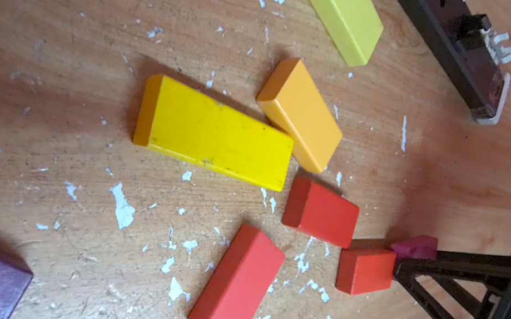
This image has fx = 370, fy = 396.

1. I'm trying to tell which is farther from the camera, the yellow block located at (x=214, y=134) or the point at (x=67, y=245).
I think the yellow block located at (x=214, y=134).
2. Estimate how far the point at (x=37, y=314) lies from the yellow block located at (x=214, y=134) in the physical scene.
roughly 10.7 centimetres
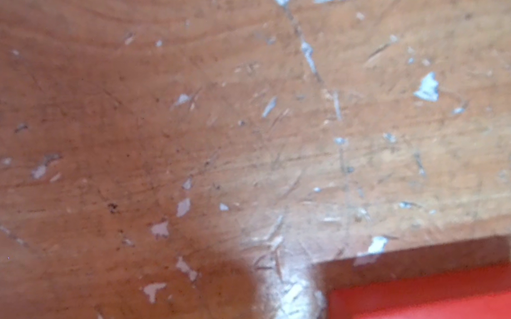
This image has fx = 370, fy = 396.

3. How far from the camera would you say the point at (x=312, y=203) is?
Approximately 10.7 centimetres.
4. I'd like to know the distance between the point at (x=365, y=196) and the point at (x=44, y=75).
About 8.9 centimetres.
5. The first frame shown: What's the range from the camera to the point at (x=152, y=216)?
Roughly 17.3 centimetres.
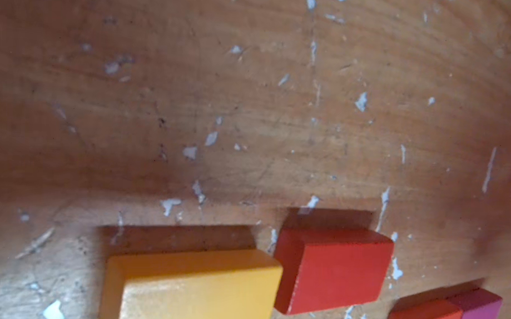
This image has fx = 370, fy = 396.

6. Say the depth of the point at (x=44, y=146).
Estimated at 8.7 centimetres.
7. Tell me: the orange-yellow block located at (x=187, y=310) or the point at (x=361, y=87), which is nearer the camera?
I'd say the orange-yellow block located at (x=187, y=310).
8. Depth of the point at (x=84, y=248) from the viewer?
The camera is 9.8 centimetres from the point at (x=84, y=248).
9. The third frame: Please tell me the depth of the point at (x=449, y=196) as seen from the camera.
Estimated at 23.2 centimetres.
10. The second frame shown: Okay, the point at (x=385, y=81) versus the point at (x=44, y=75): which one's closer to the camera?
It looks like the point at (x=44, y=75) is nearer.
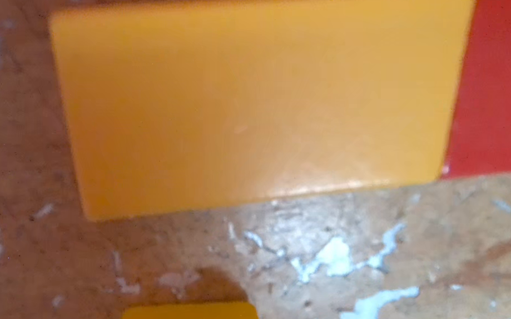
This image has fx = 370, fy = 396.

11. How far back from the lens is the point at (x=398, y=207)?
8.8 centimetres or so.
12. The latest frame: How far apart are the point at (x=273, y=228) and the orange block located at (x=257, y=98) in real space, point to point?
Somewhere around 3.2 centimetres.
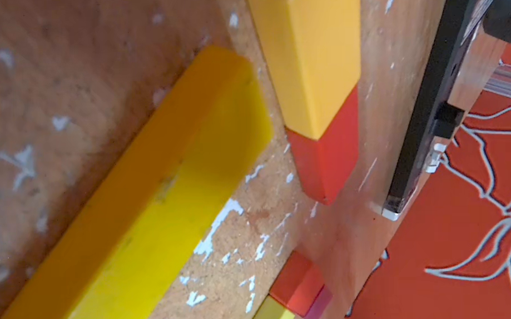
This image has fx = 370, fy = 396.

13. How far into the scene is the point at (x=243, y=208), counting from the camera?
It's 14.8 centimetres away.
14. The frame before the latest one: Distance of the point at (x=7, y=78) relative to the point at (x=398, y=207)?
8.2 centimetres
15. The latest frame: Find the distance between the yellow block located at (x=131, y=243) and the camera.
About 7.7 centimetres.
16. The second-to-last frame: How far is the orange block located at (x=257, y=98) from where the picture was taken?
Close to 5.9 centimetres.
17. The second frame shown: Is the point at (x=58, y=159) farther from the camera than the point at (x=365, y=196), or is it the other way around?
The point at (x=365, y=196) sits farther back.
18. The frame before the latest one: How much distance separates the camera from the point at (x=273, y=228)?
Maybe 8.1 centimetres.
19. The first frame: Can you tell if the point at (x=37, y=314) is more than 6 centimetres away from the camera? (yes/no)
Yes.
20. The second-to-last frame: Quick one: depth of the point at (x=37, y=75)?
The point at (x=37, y=75) sits about 6.1 centimetres away.
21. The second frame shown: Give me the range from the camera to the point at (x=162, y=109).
It's about 9.2 centimetres away.
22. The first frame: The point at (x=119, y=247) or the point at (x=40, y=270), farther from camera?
It would be the point at (x=119, y=247).
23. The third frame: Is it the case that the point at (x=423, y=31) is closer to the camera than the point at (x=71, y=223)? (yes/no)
No.
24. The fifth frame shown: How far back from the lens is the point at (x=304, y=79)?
It's 11.5 centimetres away.
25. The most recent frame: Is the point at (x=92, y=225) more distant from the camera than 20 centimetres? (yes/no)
No.
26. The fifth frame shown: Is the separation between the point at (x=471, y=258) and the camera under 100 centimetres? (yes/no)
Yes.
